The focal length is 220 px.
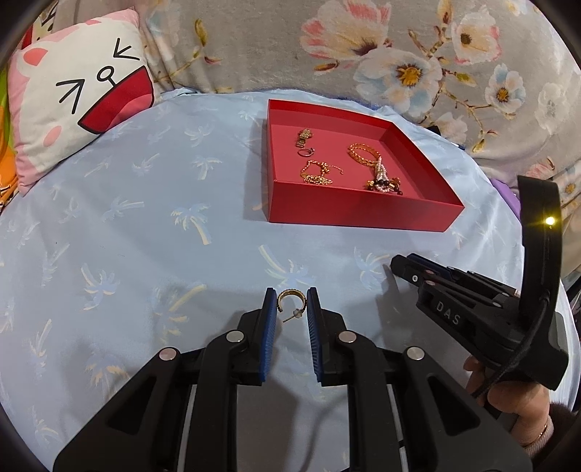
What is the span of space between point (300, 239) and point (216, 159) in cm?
15.9

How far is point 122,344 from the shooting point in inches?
4.38

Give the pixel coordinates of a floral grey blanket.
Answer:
(364, 47)

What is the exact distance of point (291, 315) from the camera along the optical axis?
15.5cm

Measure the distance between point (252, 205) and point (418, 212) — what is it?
18.0cm

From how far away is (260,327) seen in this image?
0.277 feet

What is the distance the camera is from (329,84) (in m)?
0.432

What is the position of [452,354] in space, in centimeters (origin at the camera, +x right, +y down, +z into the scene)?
(15.0, 11.1, 14.5)

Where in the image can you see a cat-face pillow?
(73, 109)

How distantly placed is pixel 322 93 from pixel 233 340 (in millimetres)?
545

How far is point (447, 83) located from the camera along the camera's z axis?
352mm

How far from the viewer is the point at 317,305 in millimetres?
100

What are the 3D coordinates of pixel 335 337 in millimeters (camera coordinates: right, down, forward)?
(17, 39, 78)

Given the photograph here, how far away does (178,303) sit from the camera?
5.65 inches

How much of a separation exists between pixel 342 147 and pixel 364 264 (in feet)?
0.739

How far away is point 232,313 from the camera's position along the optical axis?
0.148 m

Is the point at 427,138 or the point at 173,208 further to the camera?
the point at 427,138

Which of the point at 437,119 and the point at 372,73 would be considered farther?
the point at 437,119

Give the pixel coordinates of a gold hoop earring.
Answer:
(289, 299)

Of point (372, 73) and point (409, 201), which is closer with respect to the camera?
point (409, 201)

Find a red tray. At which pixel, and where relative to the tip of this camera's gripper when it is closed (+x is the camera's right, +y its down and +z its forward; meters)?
(364, 214), offset (0.073, -0.056, 0.082)
